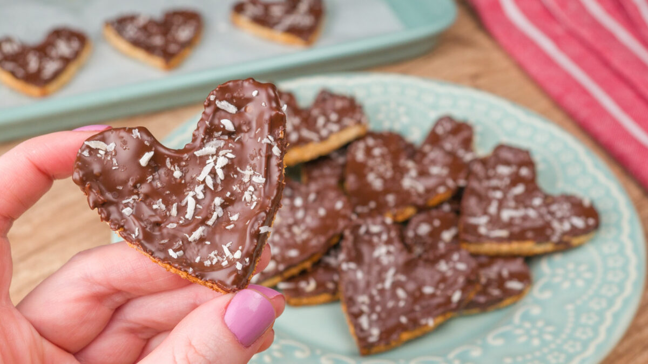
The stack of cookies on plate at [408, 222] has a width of 14.0 cm.
